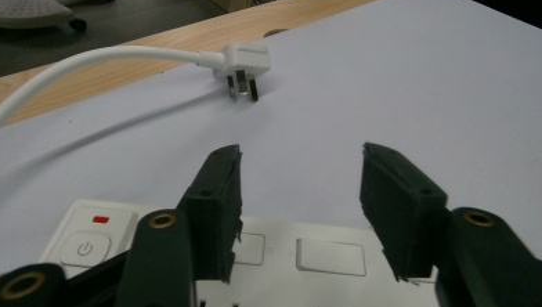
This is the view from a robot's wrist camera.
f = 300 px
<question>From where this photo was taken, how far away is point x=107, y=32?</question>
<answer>Somewhere near 145.2cm.</answer>
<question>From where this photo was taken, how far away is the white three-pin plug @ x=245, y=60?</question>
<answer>Somewhere near 20.6cm.</answer>
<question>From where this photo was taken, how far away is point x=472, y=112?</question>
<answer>Somewhere near 23.9cm.</answer>
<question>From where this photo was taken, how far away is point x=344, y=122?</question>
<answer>Somewhere near 22.2cm.</answer>
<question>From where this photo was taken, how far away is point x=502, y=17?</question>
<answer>Somewhere near 35.9cm.</answer>
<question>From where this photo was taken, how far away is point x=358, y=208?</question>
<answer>Somewhere near 17.6cm.</answer>
